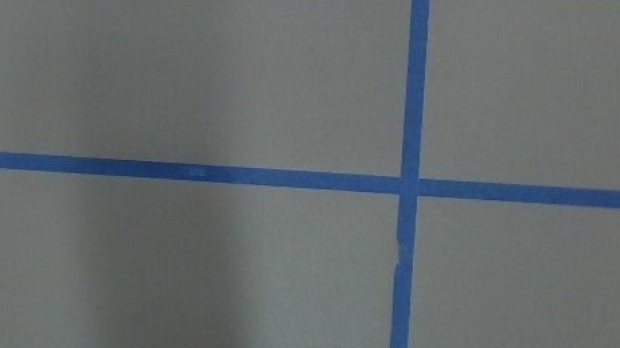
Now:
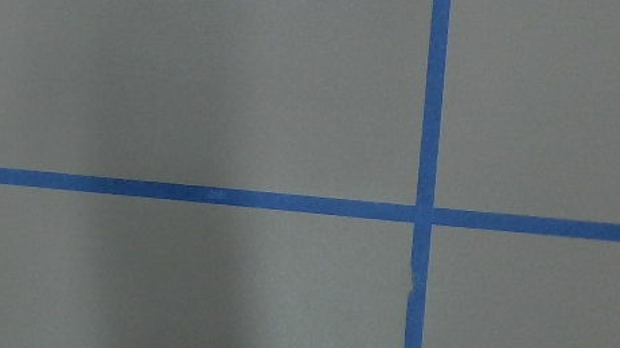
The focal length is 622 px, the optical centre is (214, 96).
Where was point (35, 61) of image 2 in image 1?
[9, 40]
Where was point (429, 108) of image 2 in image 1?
[413, 76]
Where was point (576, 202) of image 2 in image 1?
[565, 168]
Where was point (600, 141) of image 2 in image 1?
[589, 105]
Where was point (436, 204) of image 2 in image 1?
[421, 175]
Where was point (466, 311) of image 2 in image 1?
[454, 282]
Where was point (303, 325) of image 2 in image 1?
[289, 301]
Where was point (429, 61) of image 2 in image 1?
[412, 28]
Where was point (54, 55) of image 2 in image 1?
[28, 34]
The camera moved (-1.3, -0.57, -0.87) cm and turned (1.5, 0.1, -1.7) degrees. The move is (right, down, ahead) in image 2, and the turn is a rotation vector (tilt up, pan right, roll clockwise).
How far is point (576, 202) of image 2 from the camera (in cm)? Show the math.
Match in image 1: (565, 168)
Lens distortion: small
Corrected for the turn = (565, 168) rotated by (-1.5, -0.1, 1.7) degrees = (562, 195)
Parallax in x = 562 − 576 = -14 px
Pixels from centre = 562 − 214 = 348 px
Depth = (focal length × move right − pixels from centre × move ahead) ÷ parallax = (622 × (-1.3) − 348 × (-0.87)) ÷ (-14) = (-808.6 − (-302.76)) ÷ (-14) = -505.84 ÷ (-14) = 36.1 cm
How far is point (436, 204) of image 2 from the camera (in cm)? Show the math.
Match in image 1: (421, 175)
Lens distortion: small
Corrected for the turn = (421, 175) rotated by (-1.5, -0.1, 1.7) degrees = (418, 198)
Parallax in x = 418 − 436 = -18 px
Pixels from centre = 418 − 214 = 204 px
Depth = (focal length × move right − pixels from centre × move ahead) ÷ parallax = (622 × (-1.3) − 204 × (-0.87)) ÷ (-18) = (-808.6 − (-177.48)) ÷ (-18) = -631.12 ÷ (-18) = 35.1 cm
